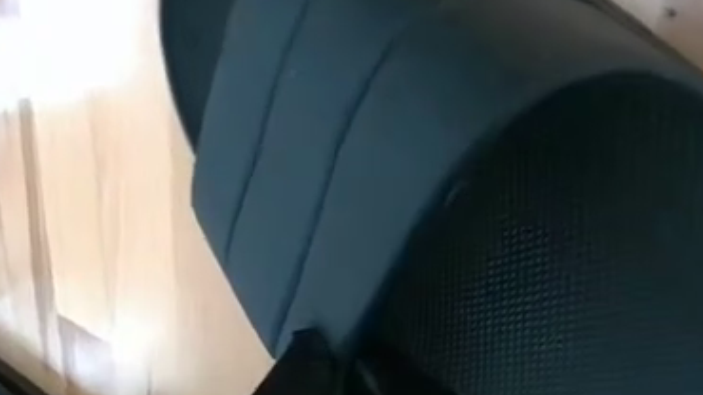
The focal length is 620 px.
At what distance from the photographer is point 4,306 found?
0.307 meters

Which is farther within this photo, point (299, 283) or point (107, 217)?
point (107, 217)

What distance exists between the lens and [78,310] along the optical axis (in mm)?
266

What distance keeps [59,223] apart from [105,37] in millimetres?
90

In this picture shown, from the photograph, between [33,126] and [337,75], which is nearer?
[337,75]

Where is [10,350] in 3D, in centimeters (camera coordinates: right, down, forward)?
(-19.0, 8.5, 31.4)

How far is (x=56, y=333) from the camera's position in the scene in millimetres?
282

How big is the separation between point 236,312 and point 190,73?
8.6cm

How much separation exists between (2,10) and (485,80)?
24.4 centimetres

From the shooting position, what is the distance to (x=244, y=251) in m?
0.126

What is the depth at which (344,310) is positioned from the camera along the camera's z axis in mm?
102

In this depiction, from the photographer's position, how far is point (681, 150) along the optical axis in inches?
4.69

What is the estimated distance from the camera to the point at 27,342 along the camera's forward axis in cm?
30.1

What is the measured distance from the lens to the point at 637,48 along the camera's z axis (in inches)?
4.45

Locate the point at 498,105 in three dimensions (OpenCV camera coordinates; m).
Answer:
(0.020, -0.013, 0.092)

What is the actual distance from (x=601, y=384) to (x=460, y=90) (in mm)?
72

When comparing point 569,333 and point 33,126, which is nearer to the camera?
point 569,333

